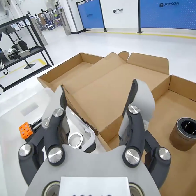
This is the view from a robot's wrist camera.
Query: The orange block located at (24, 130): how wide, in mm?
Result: 36 mm
